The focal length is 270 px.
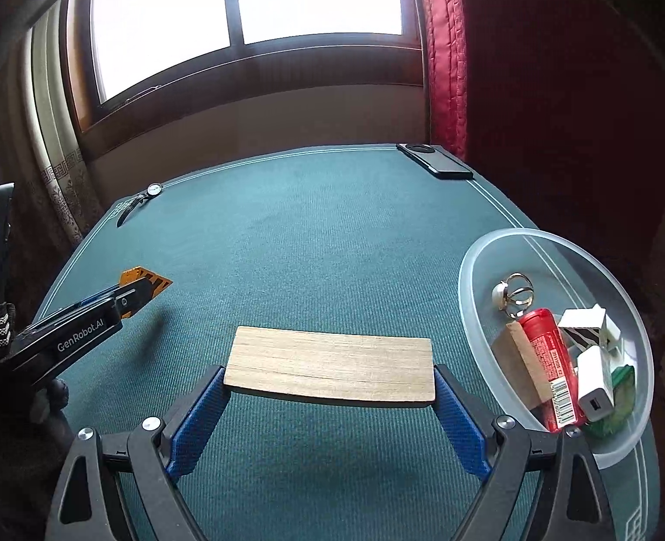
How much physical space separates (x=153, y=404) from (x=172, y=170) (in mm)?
695

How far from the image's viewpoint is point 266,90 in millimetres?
541

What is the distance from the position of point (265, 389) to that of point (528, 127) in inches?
24.54

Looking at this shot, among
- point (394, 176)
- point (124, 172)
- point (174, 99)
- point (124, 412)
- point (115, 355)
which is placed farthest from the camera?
point (124, 172)

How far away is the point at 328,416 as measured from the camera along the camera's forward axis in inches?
5.63

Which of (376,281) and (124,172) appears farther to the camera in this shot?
(124,172)

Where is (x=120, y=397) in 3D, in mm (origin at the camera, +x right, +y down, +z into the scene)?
(-172, 98, 146)

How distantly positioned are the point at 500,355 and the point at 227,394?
167 mm

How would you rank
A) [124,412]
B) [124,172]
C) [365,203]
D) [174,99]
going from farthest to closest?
[124,172]
[174,99]
[365,203]
[124,412]

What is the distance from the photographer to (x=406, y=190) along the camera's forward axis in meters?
0.340

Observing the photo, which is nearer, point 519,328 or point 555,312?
point 519,328

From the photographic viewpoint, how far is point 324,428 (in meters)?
0.137

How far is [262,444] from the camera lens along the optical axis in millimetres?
131

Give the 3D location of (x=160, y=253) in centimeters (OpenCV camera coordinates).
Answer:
(-20.9, -2.4, 27.8)

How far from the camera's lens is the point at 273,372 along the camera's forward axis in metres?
0.102

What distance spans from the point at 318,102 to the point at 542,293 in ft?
2.037

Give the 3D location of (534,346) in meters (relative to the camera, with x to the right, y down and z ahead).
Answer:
(0.139, 0.048, 0.140)

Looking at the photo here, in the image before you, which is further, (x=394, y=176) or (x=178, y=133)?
(x=178, y=133)

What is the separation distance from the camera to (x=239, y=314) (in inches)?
8.00

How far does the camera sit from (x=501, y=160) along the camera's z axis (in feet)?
1.424

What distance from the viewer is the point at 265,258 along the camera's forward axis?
9.89 inches

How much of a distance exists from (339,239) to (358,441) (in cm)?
18.6

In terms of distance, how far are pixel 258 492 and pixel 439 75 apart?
686 millimetres
